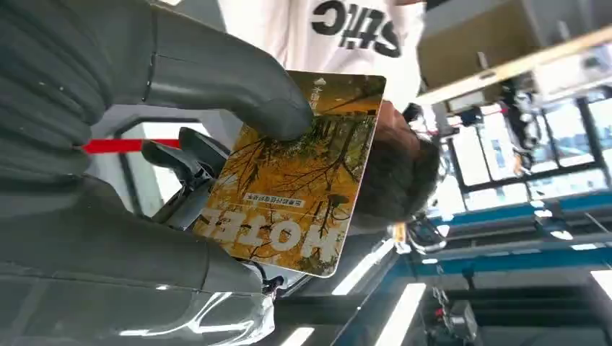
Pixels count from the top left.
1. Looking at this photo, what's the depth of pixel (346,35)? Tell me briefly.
Roughly 555 millimeters from the viewpoint.
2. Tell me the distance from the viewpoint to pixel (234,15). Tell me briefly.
Estimated at 486 millimeters.
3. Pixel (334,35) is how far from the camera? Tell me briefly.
I'd estimate 544 millimeters.
